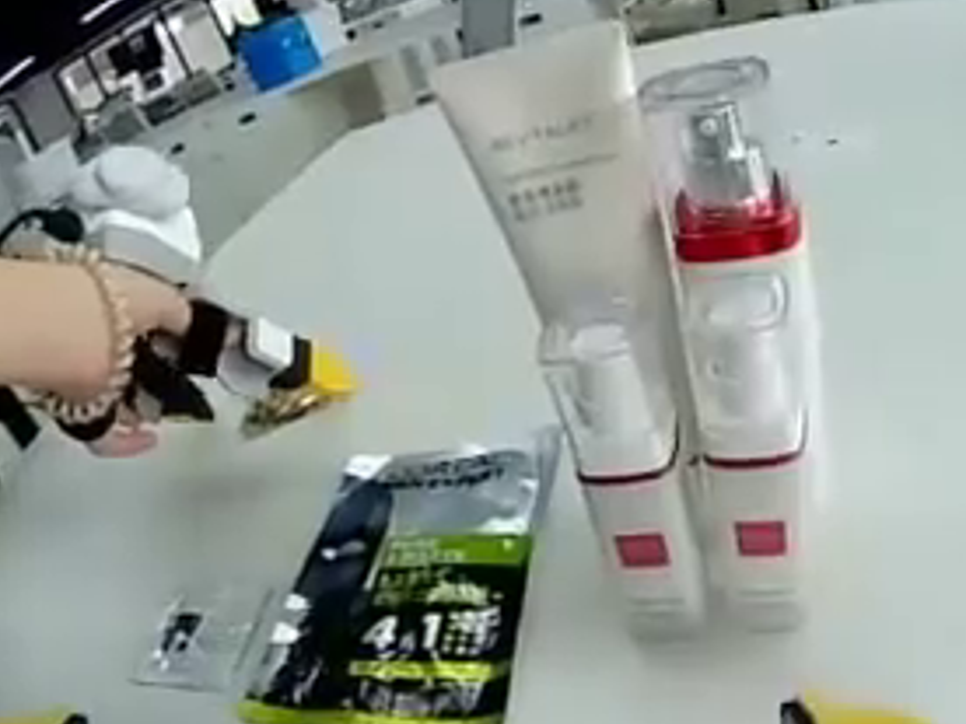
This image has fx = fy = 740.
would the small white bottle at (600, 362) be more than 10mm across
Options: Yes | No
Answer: Yes
